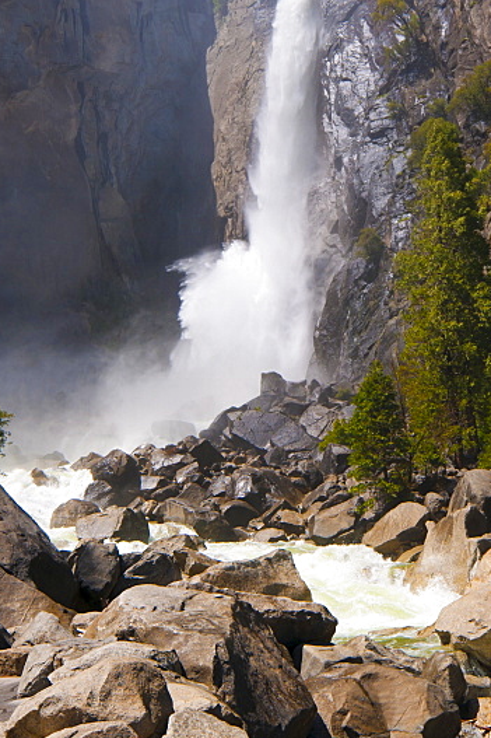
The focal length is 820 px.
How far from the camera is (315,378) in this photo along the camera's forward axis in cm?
4252

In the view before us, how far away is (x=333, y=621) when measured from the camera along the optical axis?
1168 centimetres

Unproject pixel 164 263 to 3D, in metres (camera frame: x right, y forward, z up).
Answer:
(-5.85, 59.51, 7.69)

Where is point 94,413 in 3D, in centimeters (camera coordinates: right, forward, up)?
(-930, 5287, -257)

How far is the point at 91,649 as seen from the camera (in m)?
7.85

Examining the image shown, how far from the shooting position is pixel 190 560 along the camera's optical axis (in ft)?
49.4

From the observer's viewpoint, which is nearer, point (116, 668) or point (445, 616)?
point (116, 668)

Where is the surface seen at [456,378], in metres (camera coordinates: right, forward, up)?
(6.10, 23.56, -0.26)

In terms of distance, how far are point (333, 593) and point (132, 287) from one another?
1695 inches

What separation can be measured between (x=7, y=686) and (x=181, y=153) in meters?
56.3

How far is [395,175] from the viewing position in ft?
140

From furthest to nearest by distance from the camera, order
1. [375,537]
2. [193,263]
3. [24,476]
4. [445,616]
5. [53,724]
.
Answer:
1. [193,263]
2. [24,476]
3. [375,537]
4. [445,616]
5. [53,724]

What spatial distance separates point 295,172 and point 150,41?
17528mm

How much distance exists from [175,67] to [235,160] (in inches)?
391

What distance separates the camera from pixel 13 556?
41.3 ft

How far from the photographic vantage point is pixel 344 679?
31.2ft

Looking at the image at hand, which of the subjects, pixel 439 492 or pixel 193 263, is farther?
pixel 193 263

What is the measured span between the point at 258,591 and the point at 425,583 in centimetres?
502

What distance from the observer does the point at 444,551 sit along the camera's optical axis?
17101 mm

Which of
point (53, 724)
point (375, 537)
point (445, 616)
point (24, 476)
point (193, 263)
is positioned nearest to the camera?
point (53, 724)

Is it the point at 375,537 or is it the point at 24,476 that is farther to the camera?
the point at 24,476

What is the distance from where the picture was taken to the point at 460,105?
3888 cm

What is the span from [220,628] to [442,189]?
721 inches
